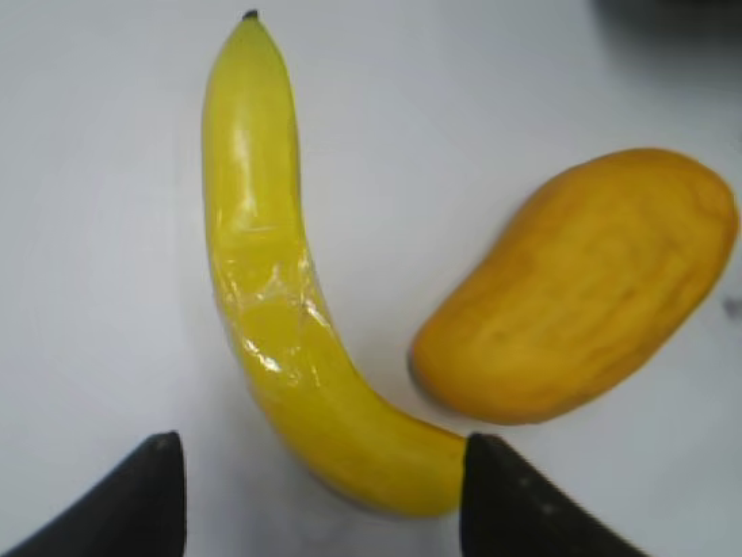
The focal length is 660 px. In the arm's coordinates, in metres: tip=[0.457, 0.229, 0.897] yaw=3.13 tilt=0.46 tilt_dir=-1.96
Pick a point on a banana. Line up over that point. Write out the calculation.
Banana: pixel (298, 355)
Going straight down, the gripper lands at: (257, 411)
Gap right in the picture ≈ 0.013 m
Gap up in the picture ≈ 0.020 m
Picture right, in the arm's axes = (cos(yaw), sin(yaw)) = (cos(3.13), sin(3.13)) = (-1.000, 0.012)
Picture up, in the arm's axes = (-sin(yaw), cos(yaw)) = (-0.012, -1.000)
Move = gap right × picture right + gap up × picture up = 0.013 × (-1.000, 0.012) + 0.020 × (-0.012, -1.000) = (-0.013, -0.020) m
New position = tip + move = (0.457, 0.229) + (-0.013, -0.020) = (0.444, 0.209) m
Length of the move = √((-0.013)² + (-0.020)²) = 0.024 m
Lined up before the move (within 0.02 m)? 0.024 ≥ 0.02, so no
